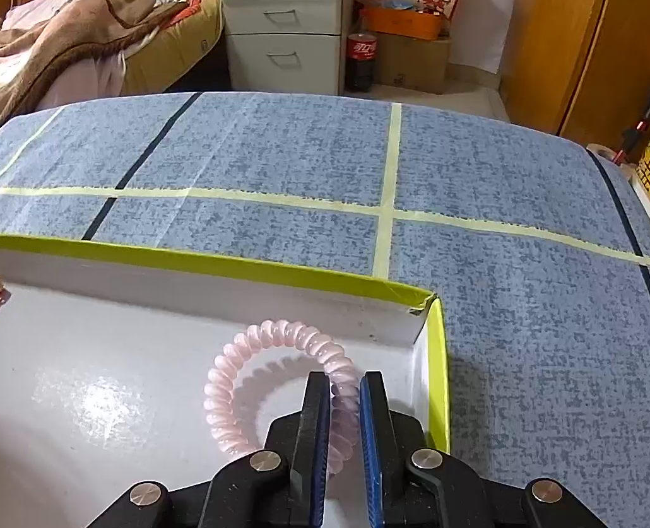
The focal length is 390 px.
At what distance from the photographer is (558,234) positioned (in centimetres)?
18.1

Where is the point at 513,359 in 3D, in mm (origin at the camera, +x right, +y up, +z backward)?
(74, -37, -137)

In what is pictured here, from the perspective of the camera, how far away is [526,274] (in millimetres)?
164

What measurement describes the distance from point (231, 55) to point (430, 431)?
4.383 feet

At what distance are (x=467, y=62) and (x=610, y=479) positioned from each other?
5.538 ft

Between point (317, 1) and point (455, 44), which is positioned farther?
point (455, 44)

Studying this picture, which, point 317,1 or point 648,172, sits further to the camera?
point 317,1

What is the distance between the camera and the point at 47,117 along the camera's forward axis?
284mm

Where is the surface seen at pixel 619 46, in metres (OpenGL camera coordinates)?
(0.628, 0.491, -0.561)

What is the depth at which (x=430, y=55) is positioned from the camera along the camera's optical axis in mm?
1252

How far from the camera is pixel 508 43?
121.7 centimetres

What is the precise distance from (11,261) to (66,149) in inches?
5.28

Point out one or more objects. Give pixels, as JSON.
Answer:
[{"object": "pink spiral hair tie", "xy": [275, 337]}]

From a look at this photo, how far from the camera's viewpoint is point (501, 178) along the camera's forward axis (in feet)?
0.682

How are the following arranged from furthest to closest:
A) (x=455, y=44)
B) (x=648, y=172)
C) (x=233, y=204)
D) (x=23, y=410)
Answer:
(x=455, y=44), (x=648, y=172), (x=233, y=204), (x=23, y=410)

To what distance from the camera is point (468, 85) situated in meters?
1.452

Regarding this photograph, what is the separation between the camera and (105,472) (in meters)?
0.106

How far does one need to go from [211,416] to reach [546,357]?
0.130 m
